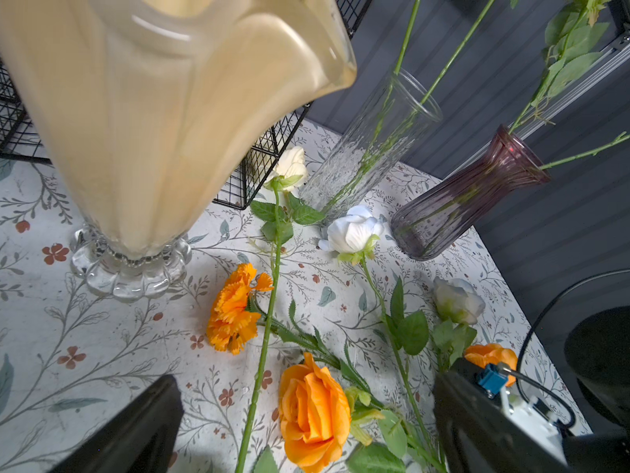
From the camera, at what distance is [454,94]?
59.8 cm

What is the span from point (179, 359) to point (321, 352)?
0.138 m

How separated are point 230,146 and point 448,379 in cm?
12.3

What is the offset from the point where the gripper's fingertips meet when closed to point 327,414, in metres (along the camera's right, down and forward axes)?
(0.012, 0.064, 0.087)

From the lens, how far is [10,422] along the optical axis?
5.87 inches

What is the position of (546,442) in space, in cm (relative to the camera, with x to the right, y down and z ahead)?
(17.5, 14.6, 20.7)

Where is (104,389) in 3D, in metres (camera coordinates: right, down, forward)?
(-0.147, 0.100, 0.179)

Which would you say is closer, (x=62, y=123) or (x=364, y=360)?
(x=62, y=123)

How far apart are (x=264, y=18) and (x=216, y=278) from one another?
22.9 cm

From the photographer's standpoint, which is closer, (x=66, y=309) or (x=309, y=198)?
(x=66, y=309)

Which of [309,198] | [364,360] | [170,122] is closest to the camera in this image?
[170,122]

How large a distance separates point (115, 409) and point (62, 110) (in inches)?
7.20

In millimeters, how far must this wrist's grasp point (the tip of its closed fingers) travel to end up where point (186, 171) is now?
101

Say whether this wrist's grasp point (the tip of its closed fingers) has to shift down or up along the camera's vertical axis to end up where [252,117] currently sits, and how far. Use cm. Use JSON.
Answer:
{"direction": "up", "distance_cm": 9.8}

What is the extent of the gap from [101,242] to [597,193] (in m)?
0.850

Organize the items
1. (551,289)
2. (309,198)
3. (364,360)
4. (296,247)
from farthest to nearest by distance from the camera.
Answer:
(551,289)
(309,198)
(296,247)
(364,360)

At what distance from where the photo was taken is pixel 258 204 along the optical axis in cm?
34.0

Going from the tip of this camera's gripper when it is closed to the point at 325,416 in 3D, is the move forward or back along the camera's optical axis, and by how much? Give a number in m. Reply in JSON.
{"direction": "forward", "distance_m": 0.086}

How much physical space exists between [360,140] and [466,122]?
1.641 feet

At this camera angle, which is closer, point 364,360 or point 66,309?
point 66,309

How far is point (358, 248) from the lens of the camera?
0.348m

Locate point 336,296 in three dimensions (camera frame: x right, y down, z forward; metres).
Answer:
(0.026, 0.072, 0.338)

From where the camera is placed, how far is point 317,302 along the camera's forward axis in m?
0.317

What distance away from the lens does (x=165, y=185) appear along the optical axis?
0.409 feet

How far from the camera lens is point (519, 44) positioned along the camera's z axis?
53.9 centimetres

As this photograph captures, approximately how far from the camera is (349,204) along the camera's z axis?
36.9 cm

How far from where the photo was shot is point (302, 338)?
0.278 m
